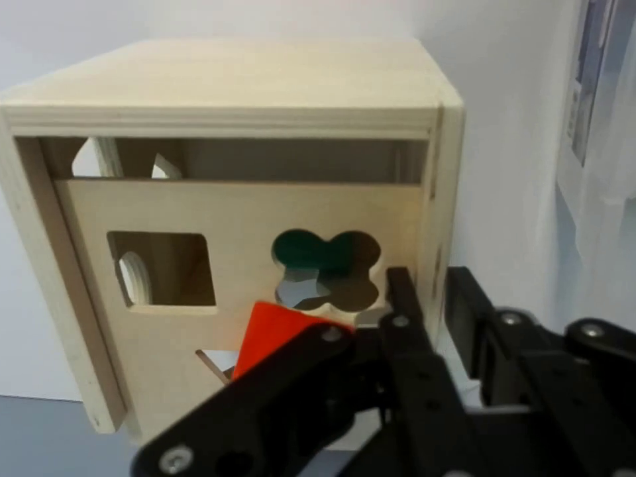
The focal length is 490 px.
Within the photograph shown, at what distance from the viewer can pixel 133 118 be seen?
0.139 meters

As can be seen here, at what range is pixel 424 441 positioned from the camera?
0.249 feet

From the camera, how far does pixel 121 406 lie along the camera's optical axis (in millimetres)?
202

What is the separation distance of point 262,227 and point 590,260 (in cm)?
24.2

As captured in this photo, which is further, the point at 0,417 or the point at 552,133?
the point at 0,417

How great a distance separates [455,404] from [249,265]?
9.8 centimetres

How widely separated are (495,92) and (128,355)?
22.6cm

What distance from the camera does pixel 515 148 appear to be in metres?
0.281

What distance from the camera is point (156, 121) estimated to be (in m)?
0.138

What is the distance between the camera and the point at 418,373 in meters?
0.097

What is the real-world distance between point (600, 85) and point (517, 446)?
184 millimetres

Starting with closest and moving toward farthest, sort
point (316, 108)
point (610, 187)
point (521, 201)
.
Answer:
1. point (316, 108)
2. point (610, 187)
3. point (521, 201)

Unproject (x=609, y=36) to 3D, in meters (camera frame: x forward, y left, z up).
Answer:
(0.196, -0.121, 0.084)

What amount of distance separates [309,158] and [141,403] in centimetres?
13.7

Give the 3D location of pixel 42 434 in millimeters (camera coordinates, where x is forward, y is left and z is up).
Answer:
(433, 237, -170)

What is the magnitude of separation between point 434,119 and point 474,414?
0.254 feet

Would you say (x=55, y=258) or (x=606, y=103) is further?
(x=606, y=103)

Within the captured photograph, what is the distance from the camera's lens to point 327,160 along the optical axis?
252 mm

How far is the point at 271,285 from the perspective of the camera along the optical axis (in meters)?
0.173

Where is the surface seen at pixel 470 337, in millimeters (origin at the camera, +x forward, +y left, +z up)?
(141, -45, -29)

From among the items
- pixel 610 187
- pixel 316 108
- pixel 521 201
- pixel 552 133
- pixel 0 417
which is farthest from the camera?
pixel 0 417

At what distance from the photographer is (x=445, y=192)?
5.65 inches
